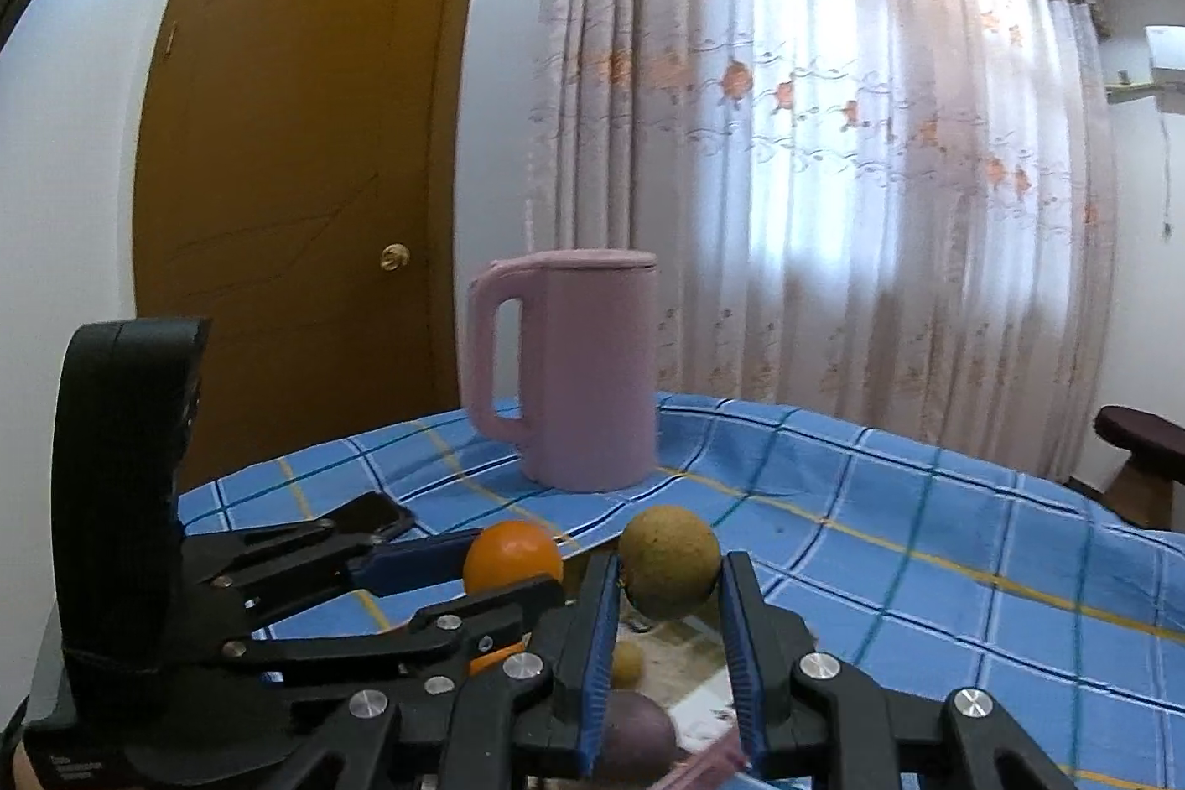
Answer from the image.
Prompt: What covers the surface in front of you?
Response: A blue plaid cloth

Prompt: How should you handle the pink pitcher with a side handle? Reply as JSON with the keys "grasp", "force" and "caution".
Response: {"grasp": "close the jaws around the side handle", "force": "firm but not crushing", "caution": "keep it upright in case it holds liquid"}

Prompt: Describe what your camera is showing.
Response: A black gripper holds a round tan-brown fruit over a blue checked cloth, with a second gripper near an orange fruit on the left, and a pink pitcher, a brown door and a patterned curtain behind.

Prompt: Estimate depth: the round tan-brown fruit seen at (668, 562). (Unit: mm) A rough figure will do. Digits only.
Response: 109

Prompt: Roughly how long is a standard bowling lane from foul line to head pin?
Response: About 18 metres (60 feet)

